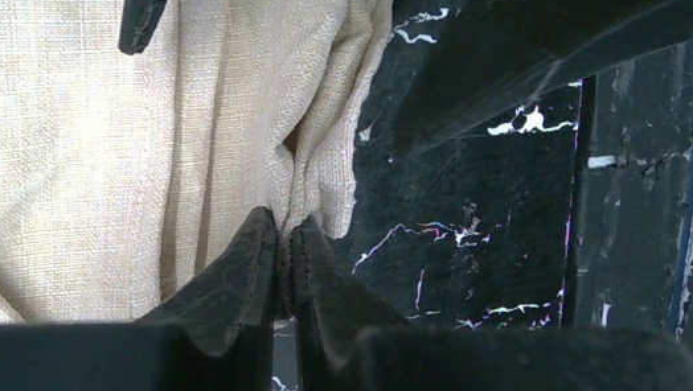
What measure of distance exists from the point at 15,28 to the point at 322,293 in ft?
0.37

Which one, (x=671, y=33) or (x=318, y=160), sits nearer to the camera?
(x=671, y=33)

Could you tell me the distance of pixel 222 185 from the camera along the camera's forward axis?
0.17 metres

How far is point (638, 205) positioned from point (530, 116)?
78 millimetres

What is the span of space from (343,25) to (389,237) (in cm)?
9.0

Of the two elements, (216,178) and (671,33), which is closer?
(671,33)

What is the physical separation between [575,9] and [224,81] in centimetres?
9.8

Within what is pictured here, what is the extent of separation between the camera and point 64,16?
144 millimetres

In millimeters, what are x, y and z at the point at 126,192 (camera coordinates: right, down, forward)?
(-63, -1, 159)

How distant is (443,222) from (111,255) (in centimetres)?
12.5

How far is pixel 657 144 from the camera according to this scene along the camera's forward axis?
0.27m

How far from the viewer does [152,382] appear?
33mm

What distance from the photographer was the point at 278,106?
148 millimetres

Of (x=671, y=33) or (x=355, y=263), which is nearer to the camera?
(x=671, y=33)

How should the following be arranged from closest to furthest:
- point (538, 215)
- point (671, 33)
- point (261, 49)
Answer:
1. point (671, 33)
2. point (261, 49)
3. point (538, 215)

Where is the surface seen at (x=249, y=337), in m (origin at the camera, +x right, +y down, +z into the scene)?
(-0.012, 0.017, 0.070)

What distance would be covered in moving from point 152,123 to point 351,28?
63mm

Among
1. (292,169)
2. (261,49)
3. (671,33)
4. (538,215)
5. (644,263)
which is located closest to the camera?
(671,33)

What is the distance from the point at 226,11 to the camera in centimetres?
16.1

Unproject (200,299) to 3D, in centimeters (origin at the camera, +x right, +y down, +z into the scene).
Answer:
(-2.2, 1.6, 8.7)

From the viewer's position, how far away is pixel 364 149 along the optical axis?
205 mm

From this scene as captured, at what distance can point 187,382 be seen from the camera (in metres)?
0.04

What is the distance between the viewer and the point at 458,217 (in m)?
0.23
